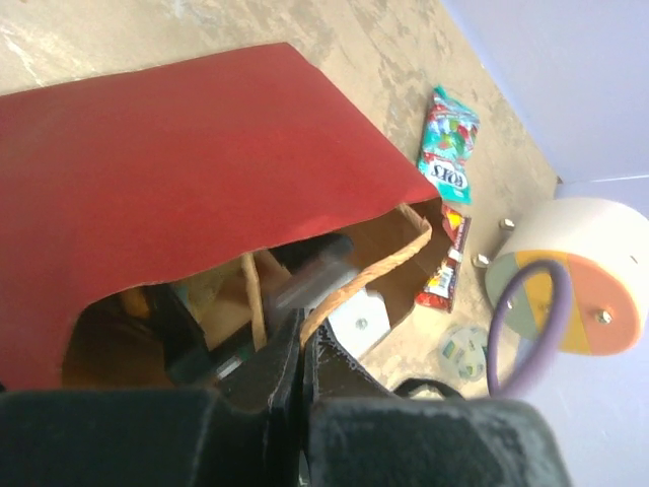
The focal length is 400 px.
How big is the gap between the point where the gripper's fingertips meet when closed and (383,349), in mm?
479

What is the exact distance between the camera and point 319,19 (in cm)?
50.1

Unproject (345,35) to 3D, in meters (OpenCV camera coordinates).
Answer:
(0.021, -0.286, 0.529)

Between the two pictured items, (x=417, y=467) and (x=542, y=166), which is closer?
(x=417, y=467)

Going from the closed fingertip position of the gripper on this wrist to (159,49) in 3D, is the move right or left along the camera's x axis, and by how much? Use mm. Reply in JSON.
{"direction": "left", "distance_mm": 157}

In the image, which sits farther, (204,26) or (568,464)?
(568,464)

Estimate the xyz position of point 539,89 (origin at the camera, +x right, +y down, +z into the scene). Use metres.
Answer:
(0.425, -0.317, 0.789)

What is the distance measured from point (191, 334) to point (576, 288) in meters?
0.617

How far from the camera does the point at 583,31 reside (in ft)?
2.145

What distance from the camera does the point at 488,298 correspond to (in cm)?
78.5

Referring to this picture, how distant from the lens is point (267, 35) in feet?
1.492

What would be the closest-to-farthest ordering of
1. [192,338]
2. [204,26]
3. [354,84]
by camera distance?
[192,338] → [204,26] → [354,84]

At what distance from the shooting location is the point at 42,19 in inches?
12.69

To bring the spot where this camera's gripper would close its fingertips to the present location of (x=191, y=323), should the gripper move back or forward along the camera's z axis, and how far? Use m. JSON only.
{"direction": "forward", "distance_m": 0.063}

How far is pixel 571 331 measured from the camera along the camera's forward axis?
667mm

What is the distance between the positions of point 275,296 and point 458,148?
57.0 cm

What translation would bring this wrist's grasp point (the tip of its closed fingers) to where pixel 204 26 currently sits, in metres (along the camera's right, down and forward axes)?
(-0.123, -0.254, 0.259)

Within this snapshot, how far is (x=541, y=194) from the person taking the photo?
0.923m

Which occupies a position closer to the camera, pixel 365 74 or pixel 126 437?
pixel 126 437

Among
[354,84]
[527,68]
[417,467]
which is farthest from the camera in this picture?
[527,68]

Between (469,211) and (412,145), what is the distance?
0.193 meters

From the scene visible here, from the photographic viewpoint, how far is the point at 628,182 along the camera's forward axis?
3.013ft

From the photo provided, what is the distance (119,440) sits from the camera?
3.0 centimetres

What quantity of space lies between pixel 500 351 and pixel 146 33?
0.825 meters

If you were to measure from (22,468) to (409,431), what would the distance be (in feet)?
0.095

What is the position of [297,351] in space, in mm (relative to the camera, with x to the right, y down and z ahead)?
(-8, 26, 100)

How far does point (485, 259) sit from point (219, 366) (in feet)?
2.093
